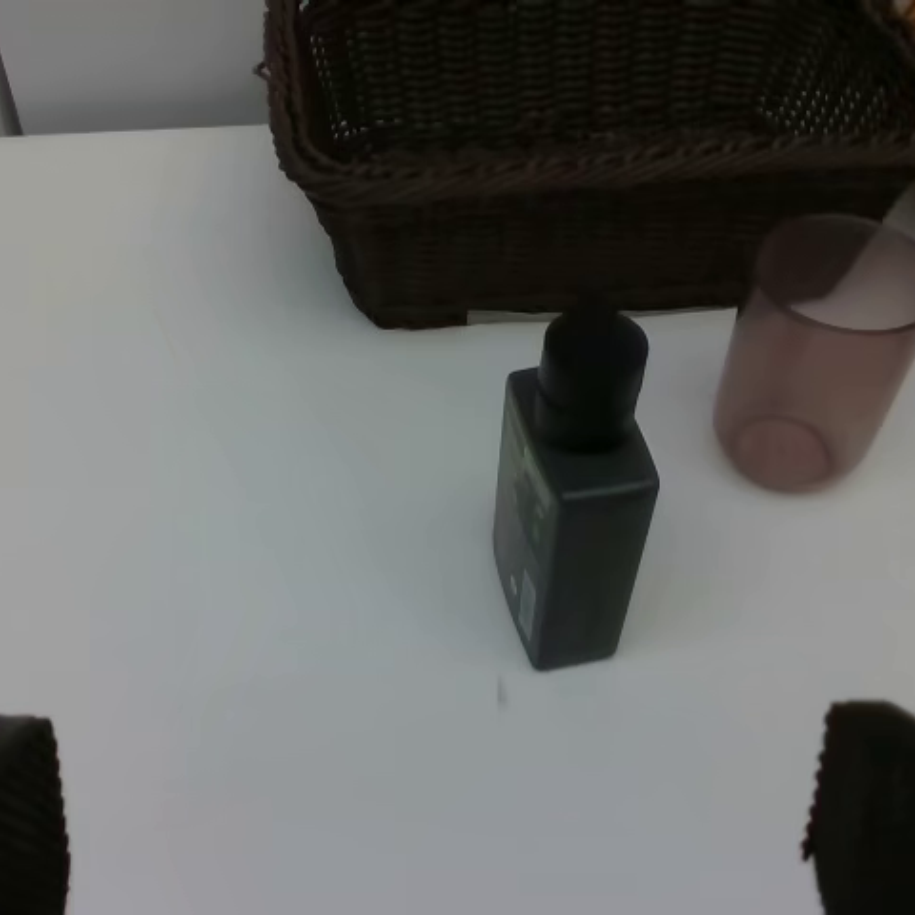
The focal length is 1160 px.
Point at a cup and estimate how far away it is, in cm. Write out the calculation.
Position in the image: (841, 305)
Opposite edges: (749, 479), (877, 223)
Size in the image = √((877 - 749)² + (479 - 223)²) = 286 px
Actual size ≈ 11.1 cm
Depth = focal length × actual size / size in the image = 1160 × 11.1 / 286 = 45.0 cm
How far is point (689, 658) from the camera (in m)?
0.435
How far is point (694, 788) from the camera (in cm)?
40.1
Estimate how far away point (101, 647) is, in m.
0.440
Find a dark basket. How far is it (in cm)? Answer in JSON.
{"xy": [544, 180], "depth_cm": 46.5}
